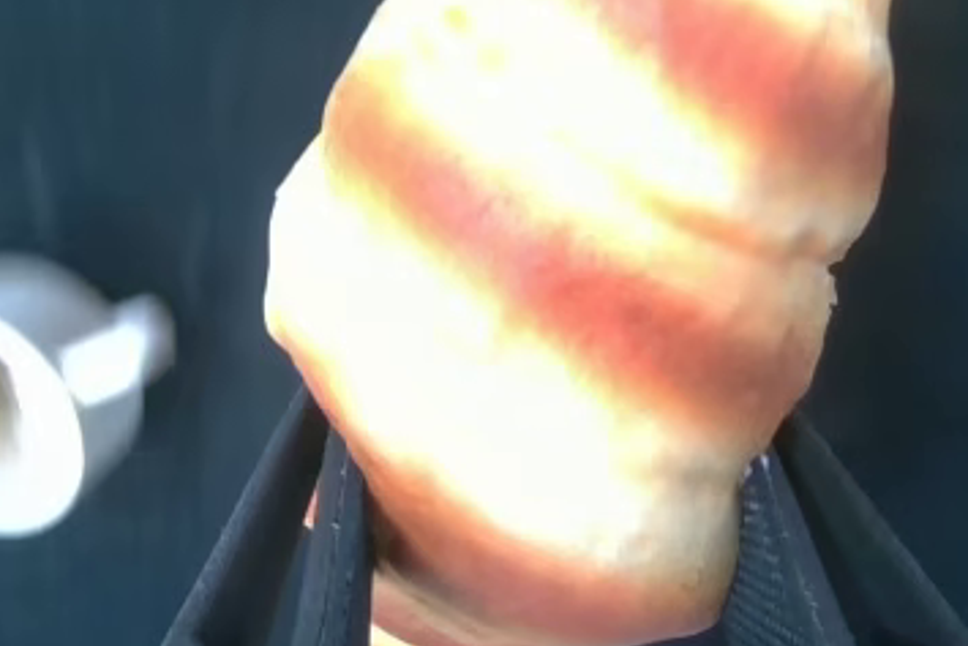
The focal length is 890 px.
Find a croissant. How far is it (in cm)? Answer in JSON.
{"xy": [576, 197], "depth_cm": 8.0}
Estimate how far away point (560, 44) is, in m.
0.078
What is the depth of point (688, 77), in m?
0.077
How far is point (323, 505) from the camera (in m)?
0.093
